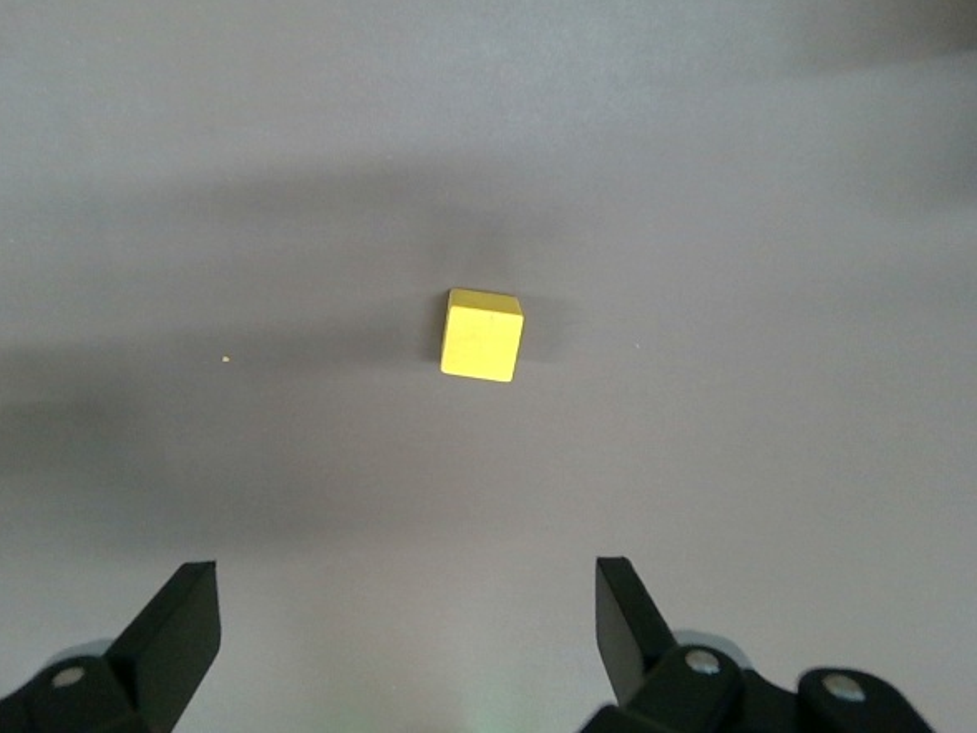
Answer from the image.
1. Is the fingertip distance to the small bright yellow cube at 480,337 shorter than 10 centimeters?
No.
